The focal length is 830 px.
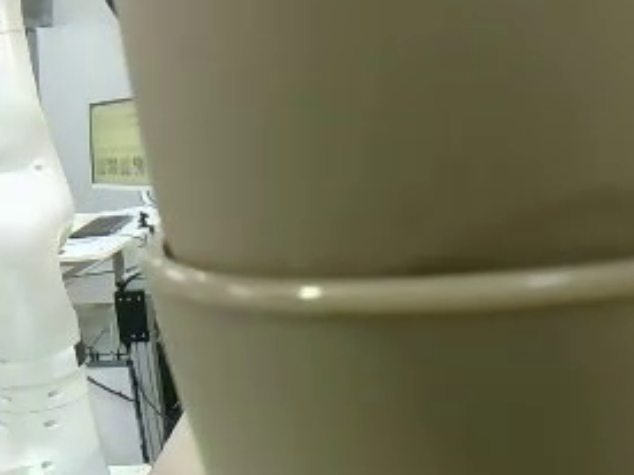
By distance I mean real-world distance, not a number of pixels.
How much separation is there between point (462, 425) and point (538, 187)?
0.73 inches

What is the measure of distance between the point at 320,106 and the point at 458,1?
0.47 inches

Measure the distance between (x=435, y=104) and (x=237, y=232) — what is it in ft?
0.062

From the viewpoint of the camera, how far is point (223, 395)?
0.227 ft

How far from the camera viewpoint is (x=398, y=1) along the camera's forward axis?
0.053 m

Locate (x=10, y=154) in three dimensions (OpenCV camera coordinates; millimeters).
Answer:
(-333, -96, 853)

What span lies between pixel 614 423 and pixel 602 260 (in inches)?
0.49

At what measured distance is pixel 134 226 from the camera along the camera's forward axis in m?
2.934

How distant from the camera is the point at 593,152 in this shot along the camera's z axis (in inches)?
2.07

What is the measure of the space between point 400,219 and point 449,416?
0.59 inches

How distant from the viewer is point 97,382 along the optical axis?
249.5cm

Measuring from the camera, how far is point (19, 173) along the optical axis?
0.851 meters

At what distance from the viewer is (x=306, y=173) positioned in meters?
0.059

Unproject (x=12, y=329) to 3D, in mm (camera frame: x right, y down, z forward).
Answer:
(-323, 87, 827)

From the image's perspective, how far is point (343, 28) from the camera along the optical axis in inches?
2.14

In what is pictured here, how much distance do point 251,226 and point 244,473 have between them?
0.93 inches

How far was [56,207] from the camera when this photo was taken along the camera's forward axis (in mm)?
854

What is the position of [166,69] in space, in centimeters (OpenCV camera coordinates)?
(-1.2, -1.3, 6.4)
